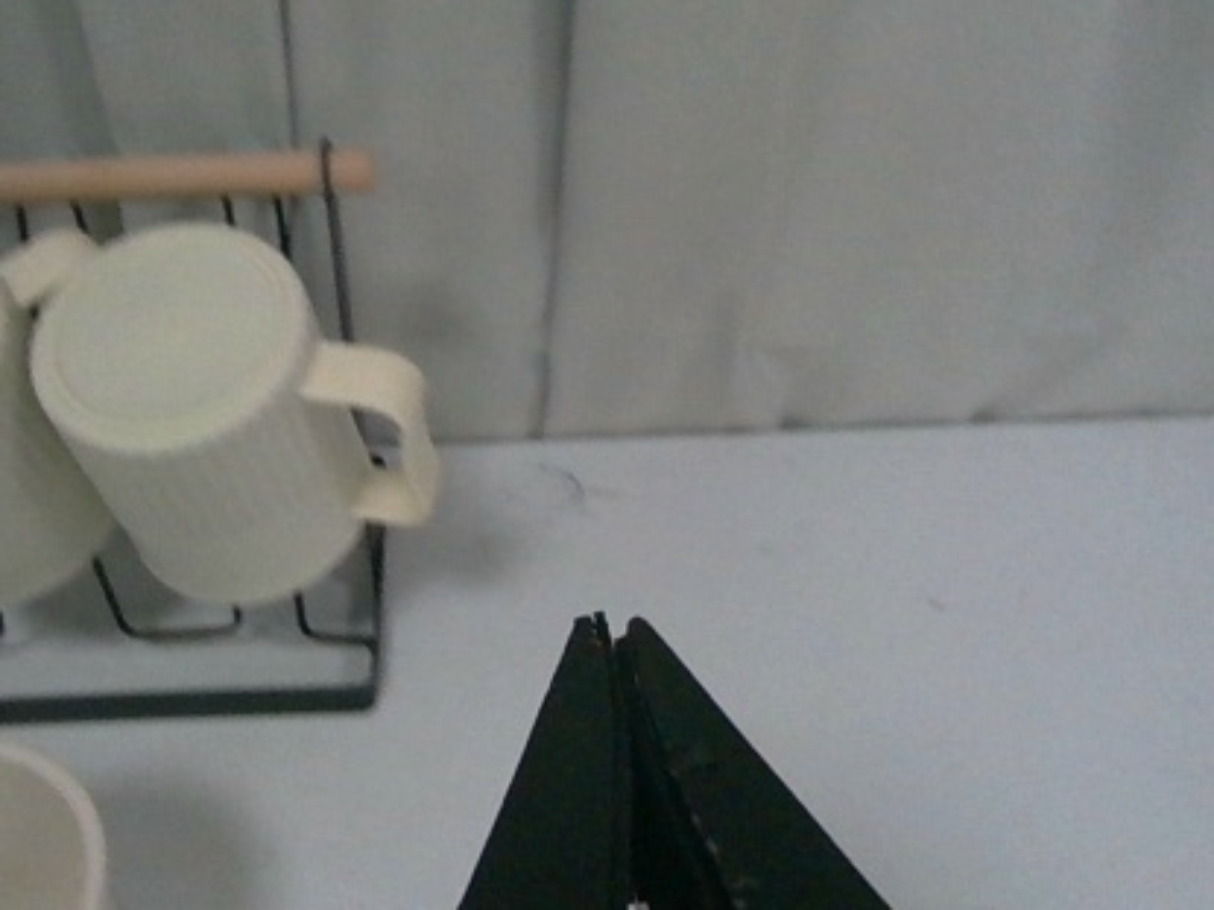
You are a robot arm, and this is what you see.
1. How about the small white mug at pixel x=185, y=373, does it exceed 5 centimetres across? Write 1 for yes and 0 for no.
1
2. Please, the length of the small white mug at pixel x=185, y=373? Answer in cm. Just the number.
12
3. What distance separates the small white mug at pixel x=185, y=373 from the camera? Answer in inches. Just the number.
12
